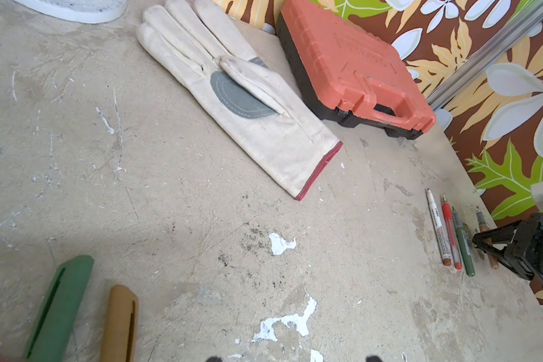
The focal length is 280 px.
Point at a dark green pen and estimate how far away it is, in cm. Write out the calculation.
Location: (455, 216)
Edges: (455, 210), (471, 276)
Apparent span = √((471 − 455)² + (276 − 210)²) = 68 px
Real span ≈ 11.4 cm
Depth = focal length × real span ÷ apparent span = 280 × 11.4 ÷ 68 = 46.9 cm
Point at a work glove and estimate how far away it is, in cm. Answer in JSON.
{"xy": [196, 43], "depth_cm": 30.6}
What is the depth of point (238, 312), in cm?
21.5
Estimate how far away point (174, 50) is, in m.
0.280
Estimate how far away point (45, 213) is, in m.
0.177
